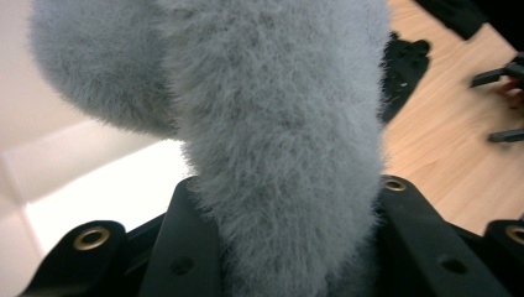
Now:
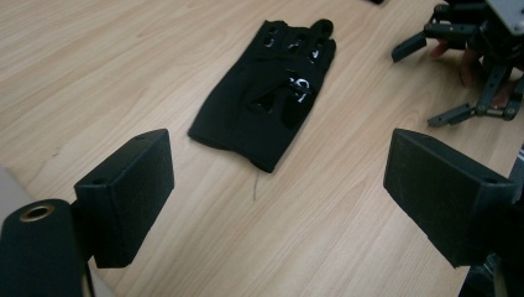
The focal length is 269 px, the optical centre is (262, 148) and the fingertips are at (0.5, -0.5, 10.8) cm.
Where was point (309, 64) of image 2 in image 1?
[410, 70]
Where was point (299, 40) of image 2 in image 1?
[405, 50]
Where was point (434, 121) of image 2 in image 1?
[495, 136]
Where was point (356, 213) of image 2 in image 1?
[426, 181]
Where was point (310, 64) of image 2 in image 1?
[411, 70]
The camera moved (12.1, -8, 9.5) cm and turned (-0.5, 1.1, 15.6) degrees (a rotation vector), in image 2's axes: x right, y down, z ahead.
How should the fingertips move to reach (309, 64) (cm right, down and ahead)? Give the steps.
Match in image 1: (410, 70)
Lens distortion: small
With the camera's turn undone = (410, 70) rotated by (0.5, -1.1, -15.6) degrees = (377, 32)
Shift in x = 377 − 309 = 68 px
Pixels from centre = 377 − 262 = 115 px
Depth = (focal length × move right − pixels from centre × move ahead) / shift = (269 × 12.1 − 115 × 9.5) / 68 = (3254.9 − 1092.5) / 68 = 2162.4 / 68 = 31.8 cm
Right of the camera = (x − centre x) × depth / focal length = (309 − 262) × 31.8 / 269 = 5.6 cm
Down from the camera = (y − centre y) × depth / focal length = (64 − 148) × 31.8 / 269 = -9.9 cm
Offset = (right, down, depth) − fingertips = (5.6, -9.9, 31.8) − (0.5, -0.5, 10.8) = (5.1, -9.4, 21.0) cm
Between the fingers? no
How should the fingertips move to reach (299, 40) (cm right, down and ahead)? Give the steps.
Match in image 1: (405, 50)
Lens distortion: small
With the camera's turn undone = (405, 50) rotated by (0.5, -1.1, -15.6) degrees = (367, 14)
Shift in x = 367 − 299 = 68 px
Pixels from centre = 367 − 262 = 105 px
Depth = (focal length × move right − pixels from centre × move ahead) / shift = (269 × 12.1 − 105 × 9.5) / 68 = (3254.9 − 997.5) / 68 = 2257.4 / 68 = 33.2 cm
Right of the camera = (x − centre x) × depth / focal length = (299 − 262) × 33.2 / 269 = 4.6 cm
Down from the camera = (y − centre y) × depth / focal length = (40 − 148) × 33.2 / 269 = -13.3 cm
Offset = (right, down, depth) − fingertips = (4.6, -13.3, 33.2) − (0.5, -0.5, 10.8) = (4.1, -12.8, 22.4) cm
Between the fingers? no
